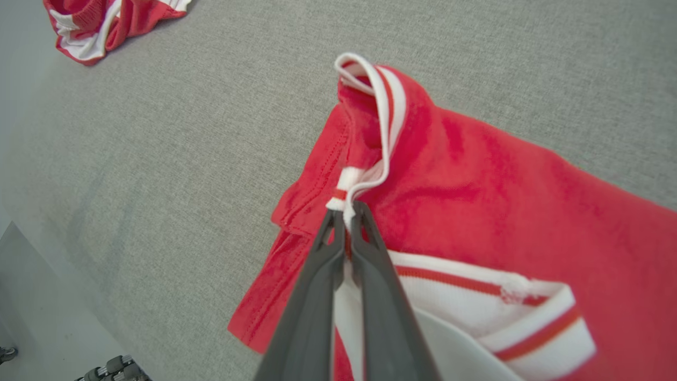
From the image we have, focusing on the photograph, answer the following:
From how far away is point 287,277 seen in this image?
0.16m

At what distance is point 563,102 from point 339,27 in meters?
0.16

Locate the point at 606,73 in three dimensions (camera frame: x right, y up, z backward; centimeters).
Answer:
(16.2, 7.1, -15.2)

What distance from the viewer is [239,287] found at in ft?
0.57

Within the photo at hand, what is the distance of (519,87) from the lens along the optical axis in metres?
0.16

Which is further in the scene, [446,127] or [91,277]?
[91,277]

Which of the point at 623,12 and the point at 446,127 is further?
the point at 623,12

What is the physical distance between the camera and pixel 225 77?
21.7 cm

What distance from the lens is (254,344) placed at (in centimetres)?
15.6

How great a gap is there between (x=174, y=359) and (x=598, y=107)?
12.52 inches

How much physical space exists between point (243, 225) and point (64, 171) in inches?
8.74

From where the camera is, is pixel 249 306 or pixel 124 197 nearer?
pixel 249 306

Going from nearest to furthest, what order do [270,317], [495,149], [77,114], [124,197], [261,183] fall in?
[495,149] < [270,317] < [261,183] < [124,197] < [77,114]

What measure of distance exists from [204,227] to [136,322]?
0.10 m

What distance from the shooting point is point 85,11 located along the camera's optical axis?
0.24 meters

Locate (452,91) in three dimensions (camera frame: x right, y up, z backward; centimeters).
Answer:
(7.3, 6.3, -16.9)

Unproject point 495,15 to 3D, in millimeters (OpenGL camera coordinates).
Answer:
(109, 122, -179)

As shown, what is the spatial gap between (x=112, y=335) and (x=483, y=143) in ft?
1.01

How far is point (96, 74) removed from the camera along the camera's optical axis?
27.2cm

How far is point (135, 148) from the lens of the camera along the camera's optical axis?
0.742 ft

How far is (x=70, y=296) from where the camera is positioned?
233 mm

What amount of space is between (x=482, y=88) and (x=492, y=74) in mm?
12

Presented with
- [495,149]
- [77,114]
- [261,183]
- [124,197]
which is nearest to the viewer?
[495,149]
